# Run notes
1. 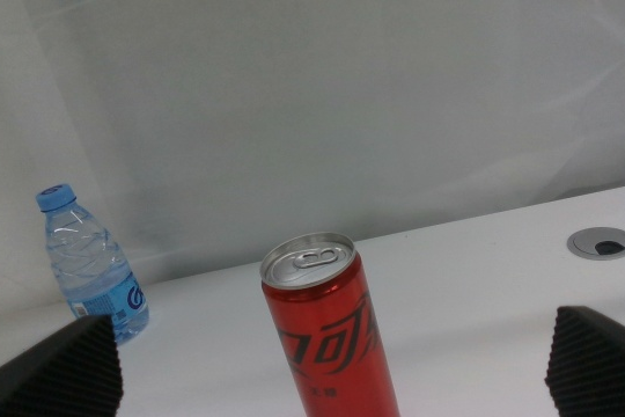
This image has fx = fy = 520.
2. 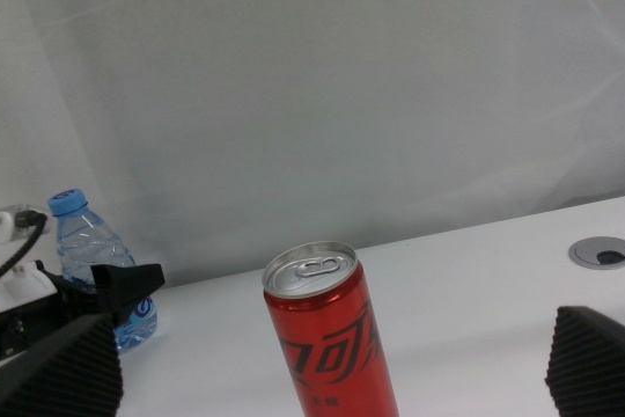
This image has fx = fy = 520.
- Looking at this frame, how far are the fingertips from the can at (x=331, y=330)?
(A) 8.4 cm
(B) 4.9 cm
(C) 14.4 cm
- (C) 14.4 cm
